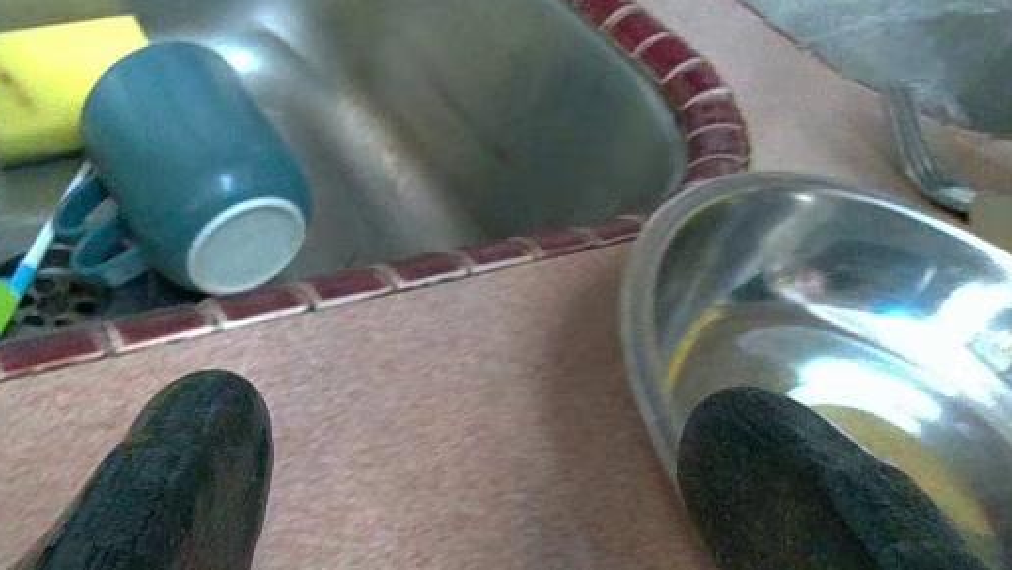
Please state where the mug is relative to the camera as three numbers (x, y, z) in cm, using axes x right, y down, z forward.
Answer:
[-8.9, -7.4, 32.9]
